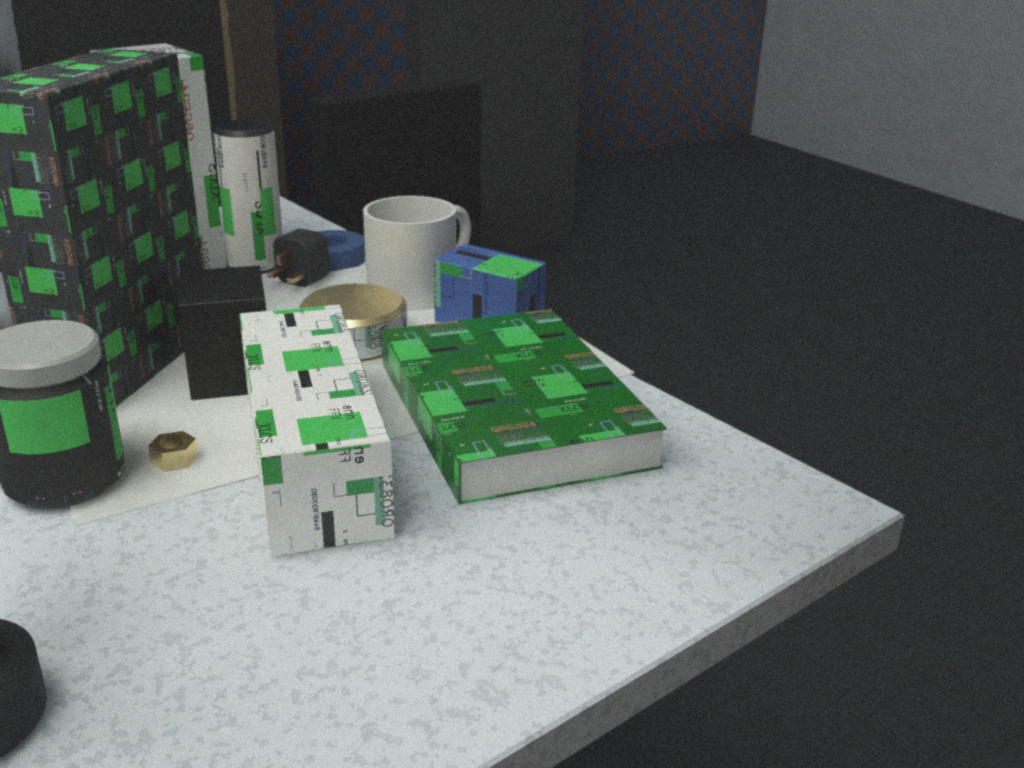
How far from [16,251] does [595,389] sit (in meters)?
0.389

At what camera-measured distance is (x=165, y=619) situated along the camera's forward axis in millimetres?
531

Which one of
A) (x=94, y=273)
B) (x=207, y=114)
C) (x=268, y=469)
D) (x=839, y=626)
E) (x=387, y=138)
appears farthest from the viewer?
(x=387, y=138)

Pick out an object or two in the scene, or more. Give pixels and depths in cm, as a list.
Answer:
- jar (56,415): 58.5 cm
- box (217,327): 71.9 cm

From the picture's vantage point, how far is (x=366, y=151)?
202.7 cm

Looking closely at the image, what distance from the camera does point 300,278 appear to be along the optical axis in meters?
0.923

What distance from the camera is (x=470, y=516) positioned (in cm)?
61.9

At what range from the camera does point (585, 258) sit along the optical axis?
315.5cm

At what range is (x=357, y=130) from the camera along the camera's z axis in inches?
78.61

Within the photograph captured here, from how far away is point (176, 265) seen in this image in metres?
0.782

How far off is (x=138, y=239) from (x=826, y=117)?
396.8 centimetres

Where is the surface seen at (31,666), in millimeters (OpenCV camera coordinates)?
(-211, 124, 454)

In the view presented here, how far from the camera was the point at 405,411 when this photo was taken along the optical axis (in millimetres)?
731

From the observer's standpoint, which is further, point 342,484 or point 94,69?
point 94,69

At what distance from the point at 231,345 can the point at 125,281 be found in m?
0.084

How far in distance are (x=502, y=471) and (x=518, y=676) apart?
15.8 centimetres

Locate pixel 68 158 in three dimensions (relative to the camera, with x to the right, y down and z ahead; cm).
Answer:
(-27.5, -14.0, 64.2)

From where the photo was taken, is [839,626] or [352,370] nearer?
[352,370]
